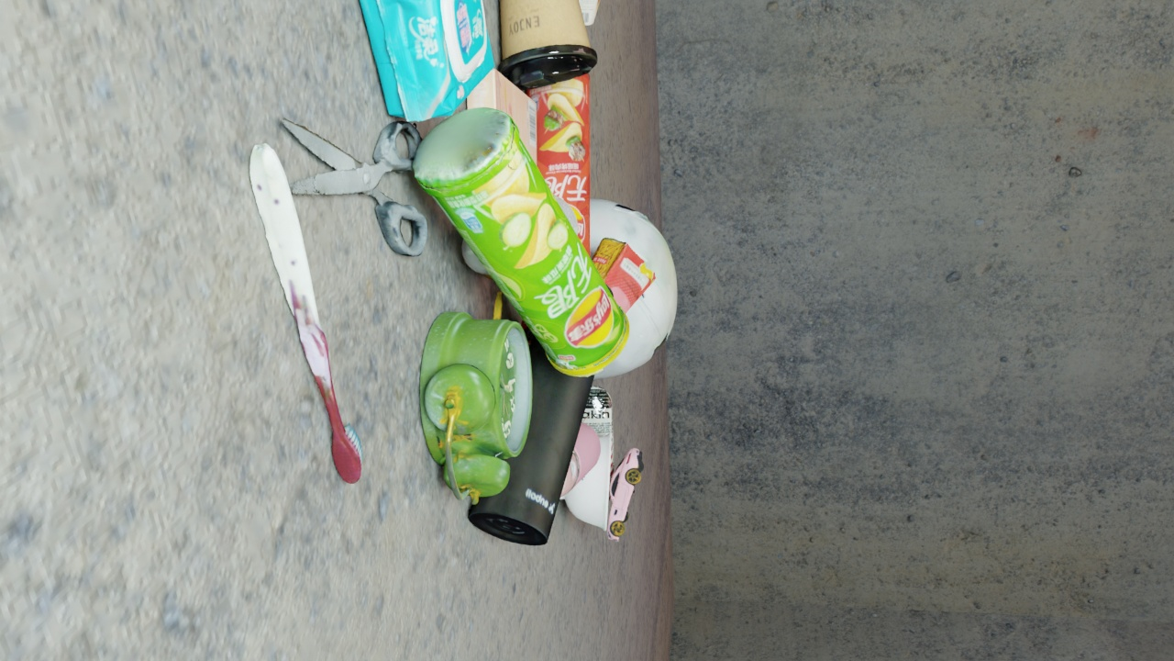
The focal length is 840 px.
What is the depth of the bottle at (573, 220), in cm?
71.9
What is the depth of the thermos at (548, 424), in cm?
73.6
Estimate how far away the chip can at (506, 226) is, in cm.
59.2
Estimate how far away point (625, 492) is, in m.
1.058
